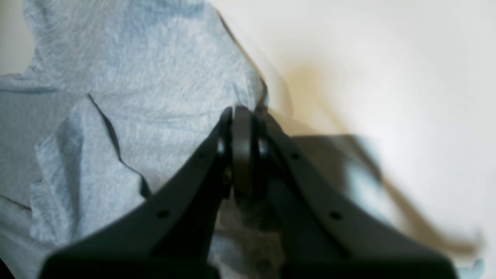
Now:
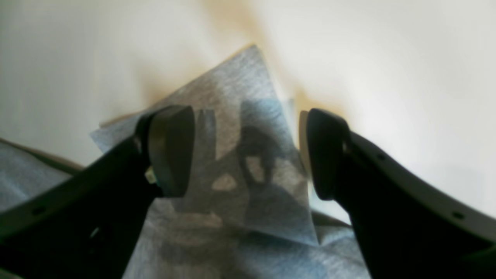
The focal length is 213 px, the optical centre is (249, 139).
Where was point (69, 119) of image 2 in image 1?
out of view
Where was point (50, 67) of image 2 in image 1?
out of view
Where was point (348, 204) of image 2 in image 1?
on the gripper
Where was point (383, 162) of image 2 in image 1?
on the gripper
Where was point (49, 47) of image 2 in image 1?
out of view
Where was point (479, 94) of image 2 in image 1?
out of view
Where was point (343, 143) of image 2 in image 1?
on the gripper
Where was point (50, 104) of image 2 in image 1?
out of view
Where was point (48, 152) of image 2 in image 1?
out of view
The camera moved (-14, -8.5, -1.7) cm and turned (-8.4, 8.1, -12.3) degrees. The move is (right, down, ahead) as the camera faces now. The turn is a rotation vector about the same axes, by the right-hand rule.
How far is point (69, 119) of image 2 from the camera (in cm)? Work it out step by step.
In image 1: out of view, so can't triangulate
Estimated depth ≈ 20.8 cm
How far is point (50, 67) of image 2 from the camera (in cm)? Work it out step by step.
In image 1: out of view, so can't triangulate
Estimated depth ≈ 20.4 cm
